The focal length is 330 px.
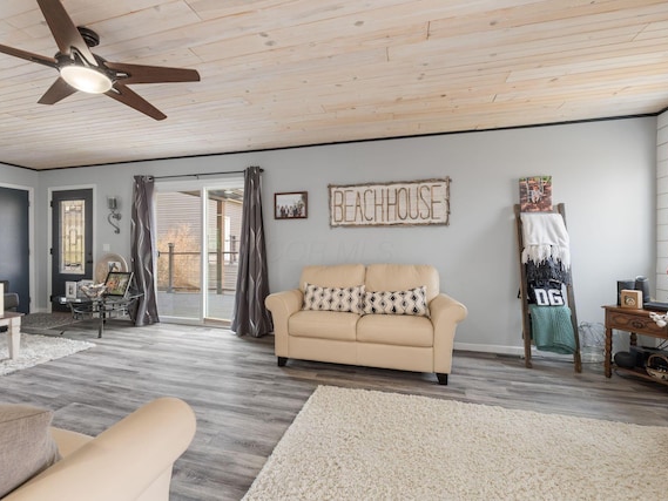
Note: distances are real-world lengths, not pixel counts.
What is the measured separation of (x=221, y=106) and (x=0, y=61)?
4.97 ft

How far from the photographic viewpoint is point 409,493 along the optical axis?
157 cm

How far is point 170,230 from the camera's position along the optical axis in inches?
196

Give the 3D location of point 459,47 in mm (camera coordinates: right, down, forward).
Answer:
(806, -1315, 2161)

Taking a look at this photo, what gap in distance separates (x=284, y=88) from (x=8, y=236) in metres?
5.42

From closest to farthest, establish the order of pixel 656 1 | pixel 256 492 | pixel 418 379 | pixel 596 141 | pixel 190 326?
pixel 256 492 → pixel 656 1 → pixel 418 379 → pixel 596 141 → pixel 190 326

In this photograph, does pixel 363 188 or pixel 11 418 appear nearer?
pixel 11 418

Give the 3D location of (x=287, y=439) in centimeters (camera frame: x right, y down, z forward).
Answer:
(-29, 113, 195)

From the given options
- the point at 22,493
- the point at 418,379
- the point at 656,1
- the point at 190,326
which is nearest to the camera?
the point at 22,493

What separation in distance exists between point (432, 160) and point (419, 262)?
120 centimetres

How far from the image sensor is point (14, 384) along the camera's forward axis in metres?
2.62

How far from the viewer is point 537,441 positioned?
2014 millimetres

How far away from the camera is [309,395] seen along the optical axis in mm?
2570

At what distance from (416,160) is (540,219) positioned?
4.74ft

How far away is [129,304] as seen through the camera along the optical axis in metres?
4.74

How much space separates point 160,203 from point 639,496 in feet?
18.4

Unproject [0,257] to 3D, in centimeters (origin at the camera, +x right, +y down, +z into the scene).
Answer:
(-521, 11, 485)

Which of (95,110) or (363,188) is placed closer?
(95,110)

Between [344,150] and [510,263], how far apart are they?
91.5 inches

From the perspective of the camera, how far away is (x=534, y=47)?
2189 mm

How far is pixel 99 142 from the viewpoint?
399cm

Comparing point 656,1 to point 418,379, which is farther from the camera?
point 418,379

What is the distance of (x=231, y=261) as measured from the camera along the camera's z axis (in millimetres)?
5084
